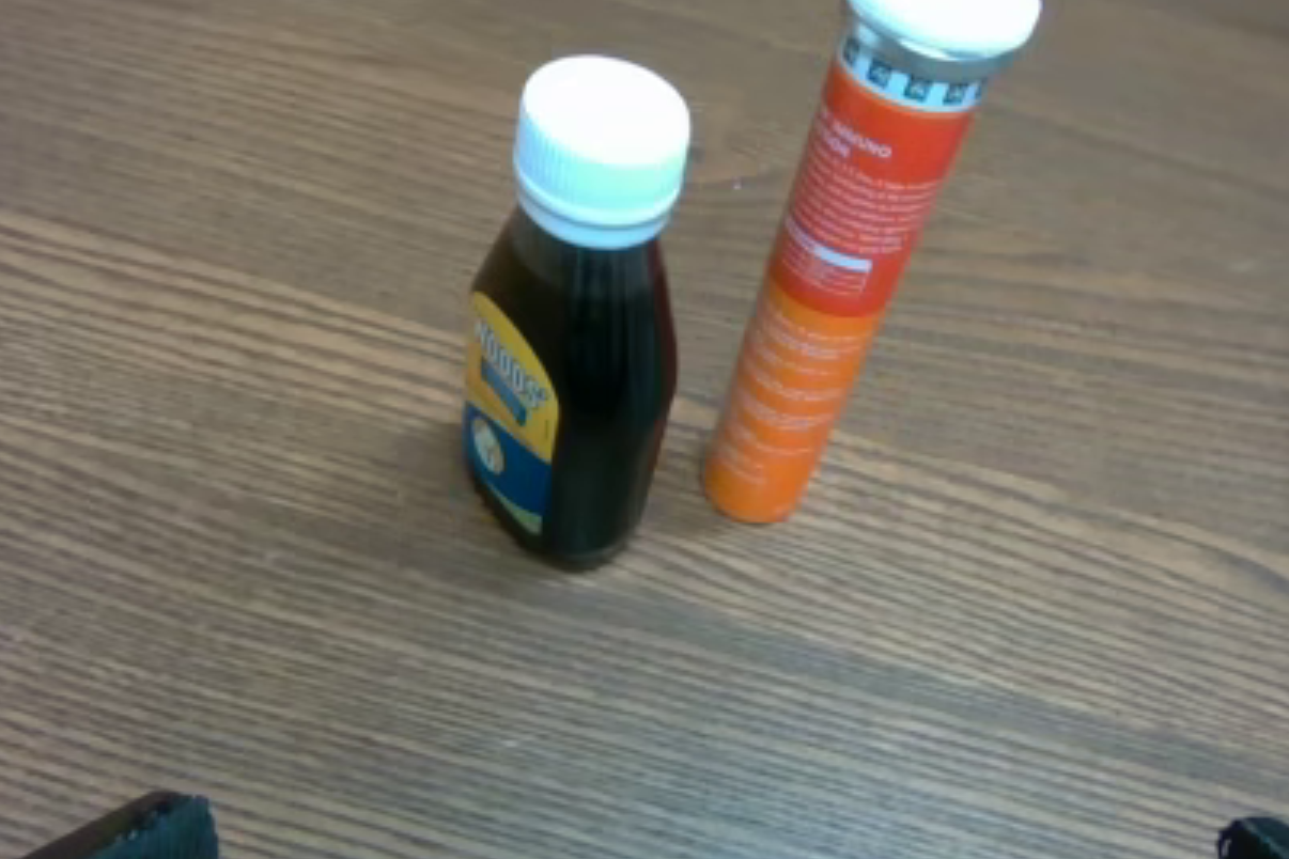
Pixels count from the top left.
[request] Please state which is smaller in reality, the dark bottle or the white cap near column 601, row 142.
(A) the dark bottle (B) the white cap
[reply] B
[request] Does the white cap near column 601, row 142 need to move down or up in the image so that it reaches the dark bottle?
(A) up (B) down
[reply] B
